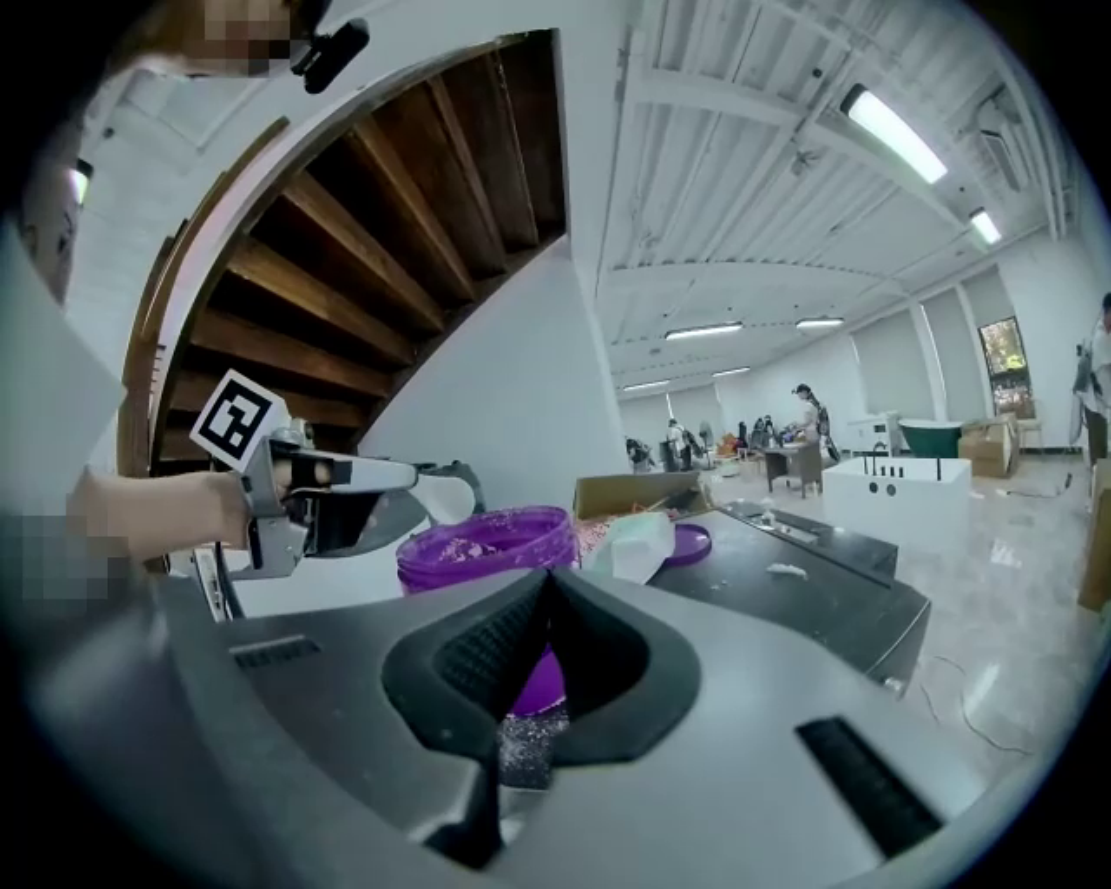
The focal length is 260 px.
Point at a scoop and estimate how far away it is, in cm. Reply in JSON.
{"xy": [447, 497], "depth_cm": 24.7}
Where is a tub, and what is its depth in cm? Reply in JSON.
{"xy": [486, 546], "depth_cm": 28.9}
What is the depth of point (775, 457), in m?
3.364
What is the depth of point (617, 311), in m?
2.890
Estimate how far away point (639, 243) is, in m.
1.836
